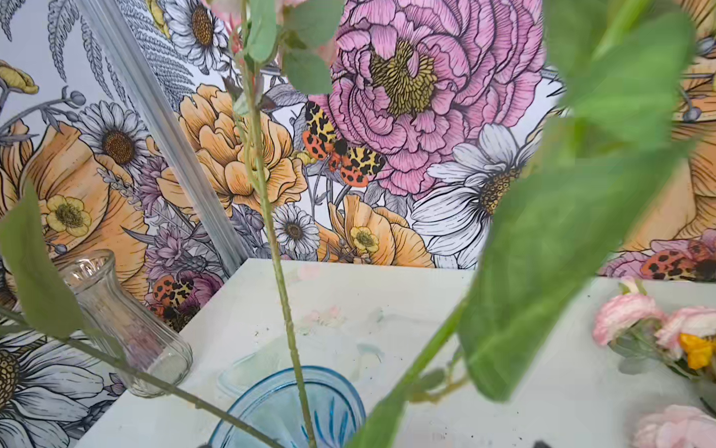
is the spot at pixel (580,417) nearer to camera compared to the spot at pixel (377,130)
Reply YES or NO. YES
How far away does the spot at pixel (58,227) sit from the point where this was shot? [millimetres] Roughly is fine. 562 millimeters.
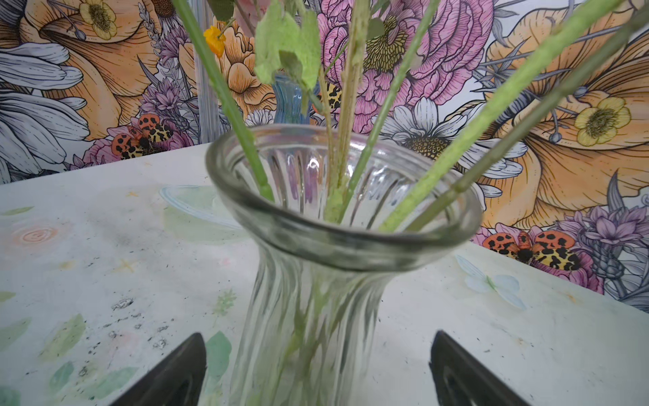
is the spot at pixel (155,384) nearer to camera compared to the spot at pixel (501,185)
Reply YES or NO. YES
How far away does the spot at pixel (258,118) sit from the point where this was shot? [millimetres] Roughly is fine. 664 millimeters.
